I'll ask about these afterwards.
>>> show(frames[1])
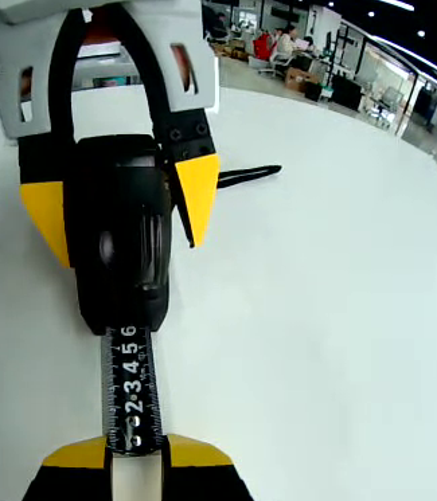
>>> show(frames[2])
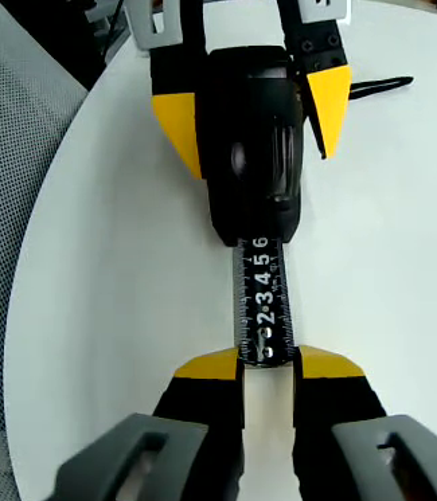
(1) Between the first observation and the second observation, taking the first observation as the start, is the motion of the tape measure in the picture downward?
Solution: No
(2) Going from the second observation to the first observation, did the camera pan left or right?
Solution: Right
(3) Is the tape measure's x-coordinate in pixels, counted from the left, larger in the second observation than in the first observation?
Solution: Yes
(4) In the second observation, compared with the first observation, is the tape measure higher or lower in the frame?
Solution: Higher
